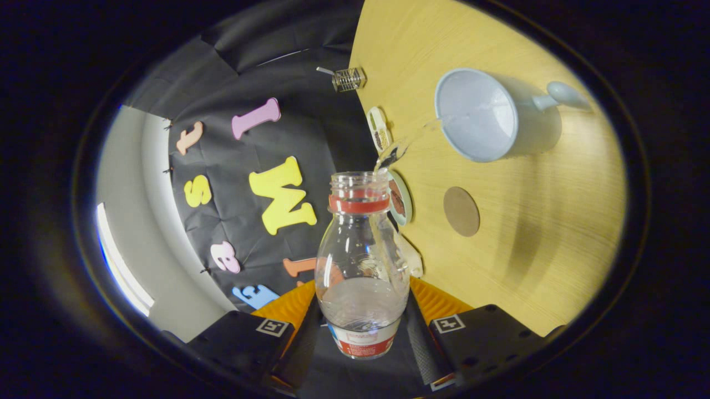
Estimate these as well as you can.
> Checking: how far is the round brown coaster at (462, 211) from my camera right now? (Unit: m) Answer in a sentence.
The round brown coaster at (462, 211) is at a depth of 0.309 m.
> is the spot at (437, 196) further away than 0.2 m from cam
Yes.
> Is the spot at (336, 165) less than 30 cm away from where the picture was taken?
No.
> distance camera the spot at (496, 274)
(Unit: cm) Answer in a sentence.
The camera is separated from the spot at (496, 274) by 22.4 cm.
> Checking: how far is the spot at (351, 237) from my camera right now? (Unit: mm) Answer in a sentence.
From the viewpoint of this photo, the spot at (351, 237) is 94 mm away.
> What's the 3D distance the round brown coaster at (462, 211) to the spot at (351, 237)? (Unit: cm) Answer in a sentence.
The distance of the round brown coaster at (462, 211) from the spot at (351, 237) is about 29.2 cm.
